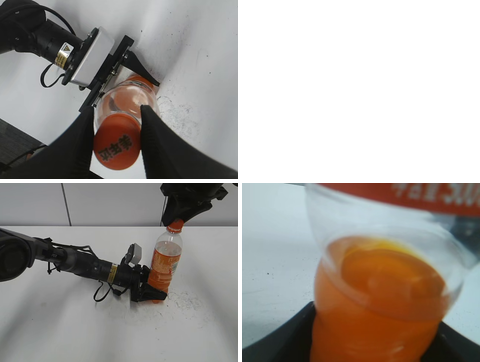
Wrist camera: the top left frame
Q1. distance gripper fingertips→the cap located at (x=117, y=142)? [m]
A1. From the fingertips, the distance to the cap located at (x=117, y=142) comes to 0.017m.

